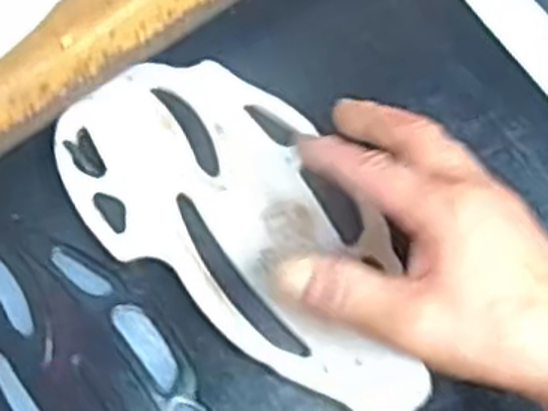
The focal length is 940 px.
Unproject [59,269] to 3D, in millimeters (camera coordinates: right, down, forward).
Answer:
(-118, 35, 509)

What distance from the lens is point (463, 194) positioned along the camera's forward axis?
1.370 ft

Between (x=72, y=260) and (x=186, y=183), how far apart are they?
76 mm

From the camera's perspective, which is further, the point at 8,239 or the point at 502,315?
the point at 8,239

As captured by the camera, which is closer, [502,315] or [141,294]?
[502,315]

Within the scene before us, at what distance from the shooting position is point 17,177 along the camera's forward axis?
515 mm

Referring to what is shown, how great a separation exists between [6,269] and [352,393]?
195 mm

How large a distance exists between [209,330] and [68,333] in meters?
0.076

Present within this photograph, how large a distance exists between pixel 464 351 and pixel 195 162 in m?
0.187

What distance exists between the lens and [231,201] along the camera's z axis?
0.510 meters

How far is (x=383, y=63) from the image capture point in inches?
22.17

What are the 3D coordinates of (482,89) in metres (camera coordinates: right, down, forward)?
(0.120, -0.068, 0.562)

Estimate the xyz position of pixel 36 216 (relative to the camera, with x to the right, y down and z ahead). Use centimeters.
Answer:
(-13.2, 0.7, 51.6)

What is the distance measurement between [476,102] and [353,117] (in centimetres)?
11.0

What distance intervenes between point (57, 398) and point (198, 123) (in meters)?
0.166

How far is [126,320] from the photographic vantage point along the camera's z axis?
50.5cm

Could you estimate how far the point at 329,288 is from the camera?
0.423 metres

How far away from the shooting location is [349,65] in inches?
22.11

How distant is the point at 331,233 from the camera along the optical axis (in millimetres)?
512

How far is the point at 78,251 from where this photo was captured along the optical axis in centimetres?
51.4
